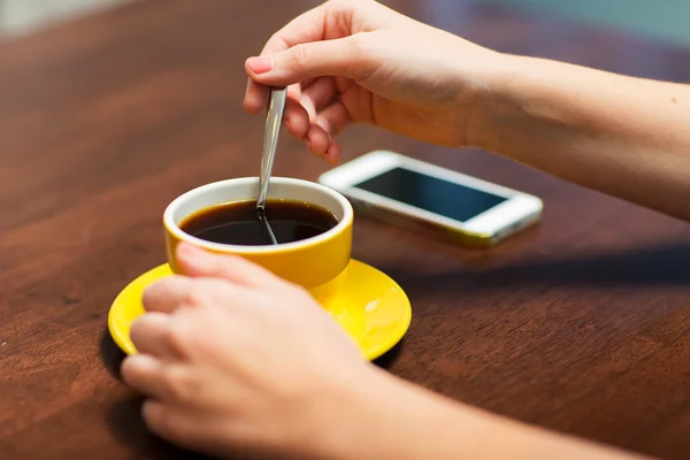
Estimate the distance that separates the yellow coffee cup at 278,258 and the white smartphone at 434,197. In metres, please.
Roughly 0.207 m
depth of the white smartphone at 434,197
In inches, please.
Roughly 32.6 in
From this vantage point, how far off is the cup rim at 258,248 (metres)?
Roughly 0.637 m
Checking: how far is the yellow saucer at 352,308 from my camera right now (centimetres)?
Roughly 69.1 cm
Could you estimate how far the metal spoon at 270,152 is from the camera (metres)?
Roughly 0.733 m
